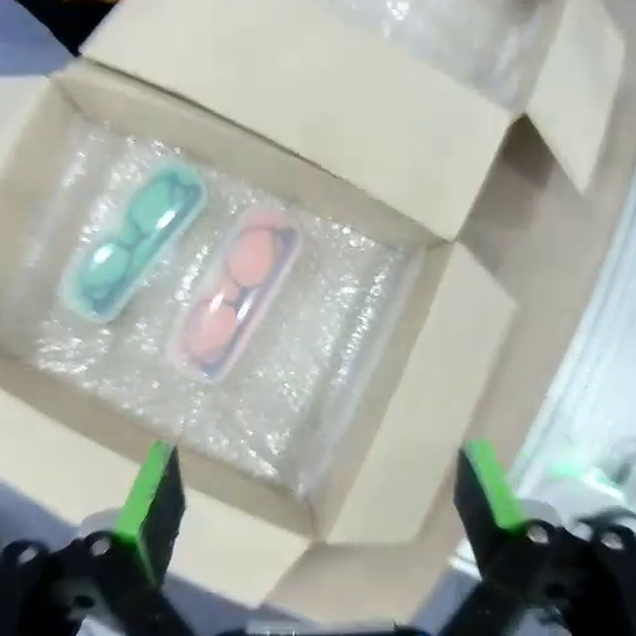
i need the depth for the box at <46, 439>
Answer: 35.8 centimetres.
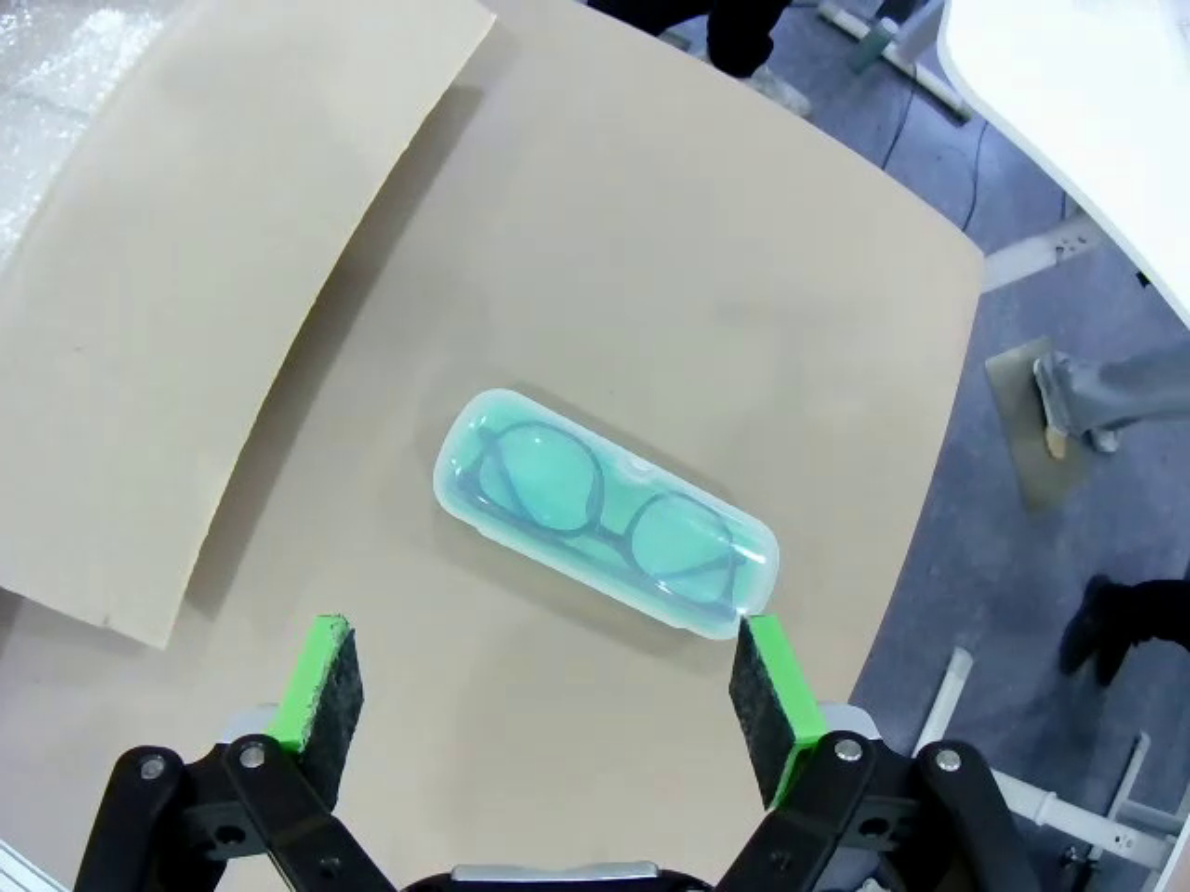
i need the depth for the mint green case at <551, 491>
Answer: 28.8 centimetres.
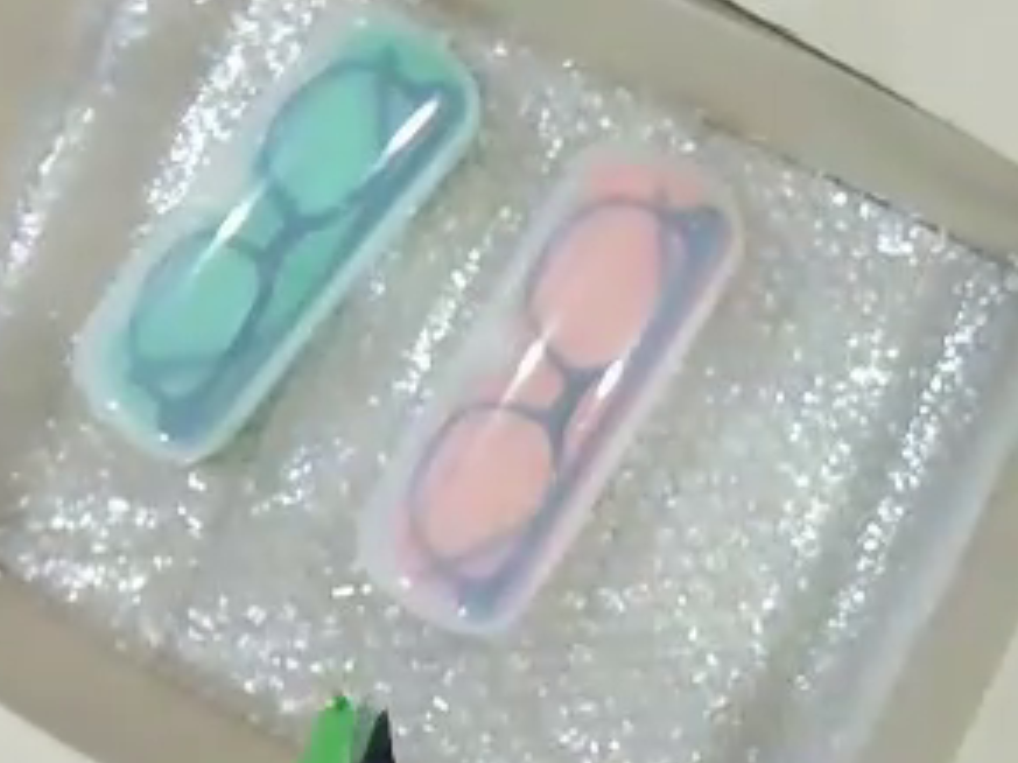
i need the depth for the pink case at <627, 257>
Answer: 41.7 centimetres.
